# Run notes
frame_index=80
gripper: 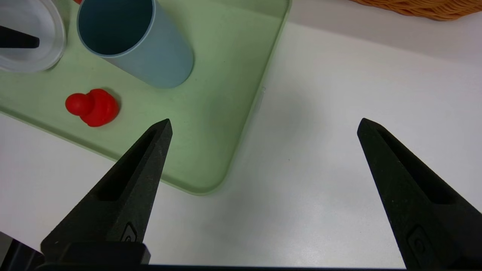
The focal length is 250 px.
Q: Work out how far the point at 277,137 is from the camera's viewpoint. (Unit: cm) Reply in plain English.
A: Its depth is about 27.4 cm.
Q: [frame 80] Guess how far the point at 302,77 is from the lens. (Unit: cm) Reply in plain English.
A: 27.8 cm.
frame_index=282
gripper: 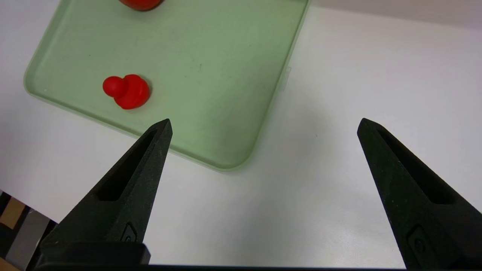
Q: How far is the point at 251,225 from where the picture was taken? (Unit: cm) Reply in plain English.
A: The depth is 26.1 cm.
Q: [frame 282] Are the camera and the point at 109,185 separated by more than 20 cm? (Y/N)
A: N
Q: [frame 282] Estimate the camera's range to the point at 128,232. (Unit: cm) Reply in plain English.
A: 7.6 cm.
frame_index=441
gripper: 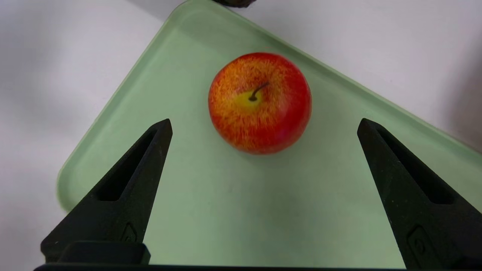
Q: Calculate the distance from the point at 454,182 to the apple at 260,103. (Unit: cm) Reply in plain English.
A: Around 17.1 cm, point to point.
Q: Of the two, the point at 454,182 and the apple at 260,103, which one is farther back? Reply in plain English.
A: That would be the point at 454,182.
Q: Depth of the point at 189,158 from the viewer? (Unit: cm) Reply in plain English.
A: About 24.5 cm from the camera.
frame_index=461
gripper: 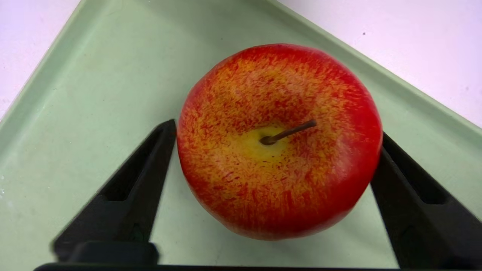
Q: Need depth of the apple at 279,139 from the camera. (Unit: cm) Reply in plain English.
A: Roughly 7.9 cm from the viewpoint.
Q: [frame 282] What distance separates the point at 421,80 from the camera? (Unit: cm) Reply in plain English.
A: Roughly 25.2 cm.
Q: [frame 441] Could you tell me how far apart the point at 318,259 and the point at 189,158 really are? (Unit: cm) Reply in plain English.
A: About 14.9 cm.
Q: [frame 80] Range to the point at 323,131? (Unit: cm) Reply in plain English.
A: It's roughly 26.7 cm from the lens.
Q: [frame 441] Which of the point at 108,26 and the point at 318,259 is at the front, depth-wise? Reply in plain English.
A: The point at 318,259.
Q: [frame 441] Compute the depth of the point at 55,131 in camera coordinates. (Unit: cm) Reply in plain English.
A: Looks like 28.7 cm.
